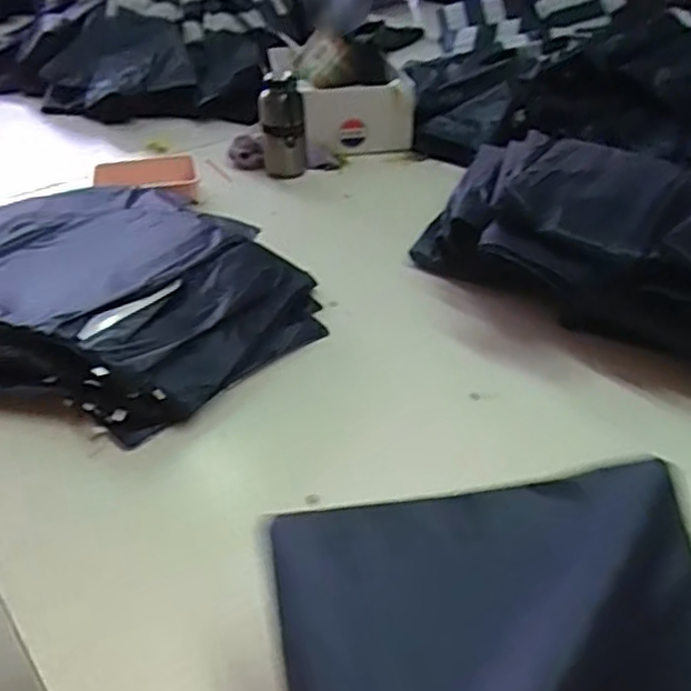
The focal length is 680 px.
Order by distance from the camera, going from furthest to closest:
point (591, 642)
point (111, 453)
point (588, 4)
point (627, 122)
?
point (588, 4) > point (627, 122) > point (111, 453) > point (591, 642)

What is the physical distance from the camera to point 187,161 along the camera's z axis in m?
1.172

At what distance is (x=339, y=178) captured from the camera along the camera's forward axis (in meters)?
1.231

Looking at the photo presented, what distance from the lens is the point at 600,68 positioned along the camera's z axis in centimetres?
120.7

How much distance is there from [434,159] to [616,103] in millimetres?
325

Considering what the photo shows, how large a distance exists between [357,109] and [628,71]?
46.8 centimetres

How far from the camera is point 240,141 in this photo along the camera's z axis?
49.41 inches

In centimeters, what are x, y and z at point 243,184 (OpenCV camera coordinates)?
(-17.5, -27.6, 117.1)

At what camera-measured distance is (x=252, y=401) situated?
72.7cm

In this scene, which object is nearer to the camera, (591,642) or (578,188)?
(591,642)

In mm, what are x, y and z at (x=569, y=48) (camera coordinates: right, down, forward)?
(450, -597, 1369)

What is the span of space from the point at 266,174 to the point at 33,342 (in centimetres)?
60.3

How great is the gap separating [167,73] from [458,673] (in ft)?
4.765

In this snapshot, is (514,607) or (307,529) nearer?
(514,607)

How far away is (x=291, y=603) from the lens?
411 millimetres

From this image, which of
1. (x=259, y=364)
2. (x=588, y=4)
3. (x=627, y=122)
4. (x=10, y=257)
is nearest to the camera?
(x=259, y=364)

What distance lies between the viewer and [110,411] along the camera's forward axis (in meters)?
0.672

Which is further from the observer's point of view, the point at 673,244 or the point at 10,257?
the point at 10,257

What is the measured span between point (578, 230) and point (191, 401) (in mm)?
456

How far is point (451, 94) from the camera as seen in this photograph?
1.421 metres

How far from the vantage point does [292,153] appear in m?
1.164

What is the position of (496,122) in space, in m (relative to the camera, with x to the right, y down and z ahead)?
(0.276, -0.408, 1.249)

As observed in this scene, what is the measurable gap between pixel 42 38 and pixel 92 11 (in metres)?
0.152
